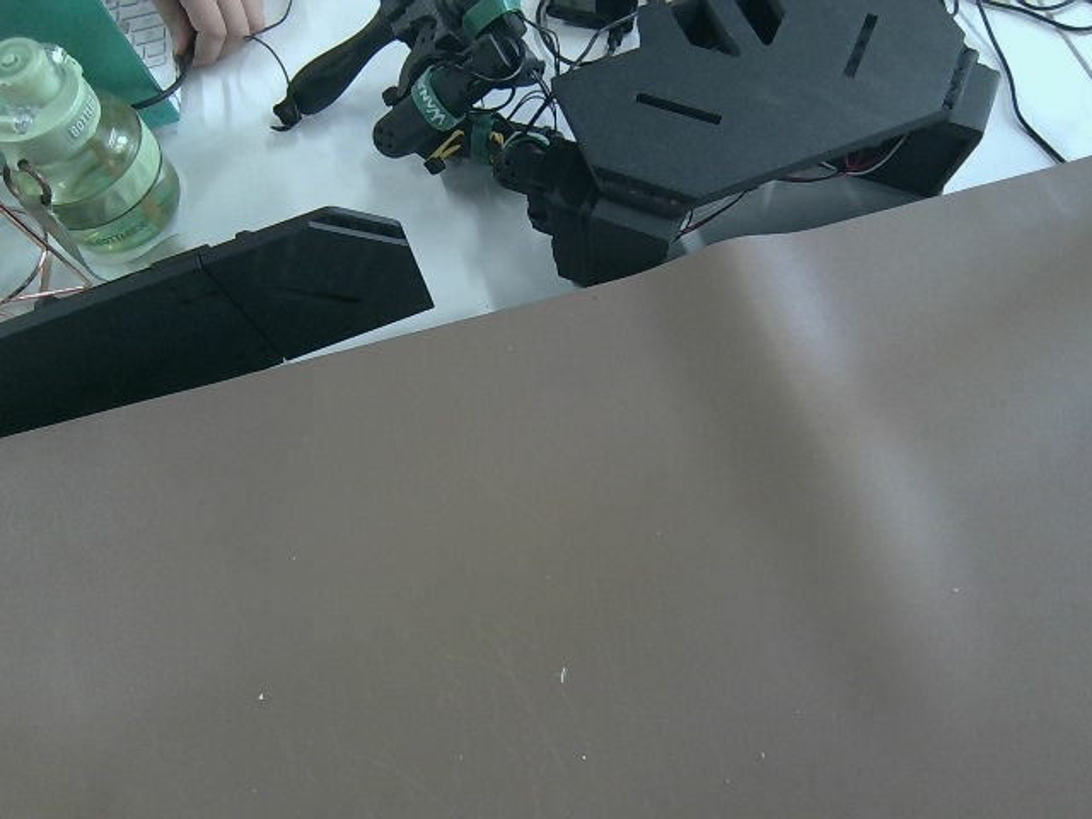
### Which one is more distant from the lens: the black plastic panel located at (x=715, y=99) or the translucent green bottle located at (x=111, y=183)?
translucent green bottle

